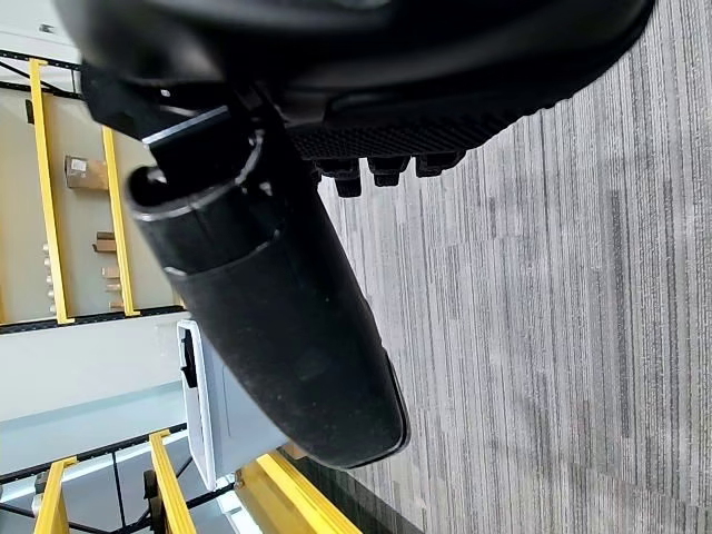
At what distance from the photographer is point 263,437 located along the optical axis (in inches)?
44.60

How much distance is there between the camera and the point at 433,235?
89.6 cm

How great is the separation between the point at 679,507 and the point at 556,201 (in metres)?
0.527

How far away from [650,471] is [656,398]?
0.122m

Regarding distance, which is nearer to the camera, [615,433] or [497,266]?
[615,433]

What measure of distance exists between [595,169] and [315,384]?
68.8cm

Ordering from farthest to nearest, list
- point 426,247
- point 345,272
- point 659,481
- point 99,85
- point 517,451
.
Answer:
1. point 426,247
2. point 517,451
3. point 659,481
4. point 345,272
5. point 99,85

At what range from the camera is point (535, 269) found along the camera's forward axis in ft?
2.209

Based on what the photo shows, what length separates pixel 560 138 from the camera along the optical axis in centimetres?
62.1

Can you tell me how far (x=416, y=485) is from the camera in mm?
1006

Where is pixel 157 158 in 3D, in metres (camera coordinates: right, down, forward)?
(-0.032, -0.019, 0.054)

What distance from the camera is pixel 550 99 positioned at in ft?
0.177

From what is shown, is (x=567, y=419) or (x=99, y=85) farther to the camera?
(x=567, y=419)

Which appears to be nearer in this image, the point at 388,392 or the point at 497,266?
the point at 388,392

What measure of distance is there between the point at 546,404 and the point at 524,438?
3.99 inches

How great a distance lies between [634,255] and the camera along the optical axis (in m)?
0.540

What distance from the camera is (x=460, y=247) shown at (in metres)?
0.824

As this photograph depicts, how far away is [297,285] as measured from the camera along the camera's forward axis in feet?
0.213

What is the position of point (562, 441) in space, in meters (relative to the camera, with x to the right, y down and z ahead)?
(0.403, 0.316, 0.649)

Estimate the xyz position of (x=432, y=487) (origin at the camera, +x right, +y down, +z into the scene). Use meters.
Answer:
(0.221, 0.595, 0.952)

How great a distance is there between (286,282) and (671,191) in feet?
2.179

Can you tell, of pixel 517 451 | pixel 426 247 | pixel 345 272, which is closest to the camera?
pixel 345 272
